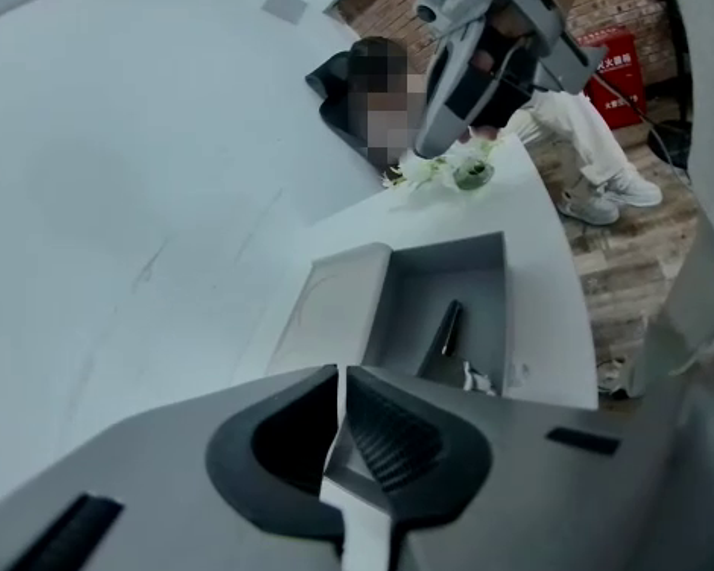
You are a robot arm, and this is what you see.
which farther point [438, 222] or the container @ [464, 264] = point [438, 222]
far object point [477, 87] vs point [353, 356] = point [353, 356]
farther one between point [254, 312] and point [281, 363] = point [254, 312]
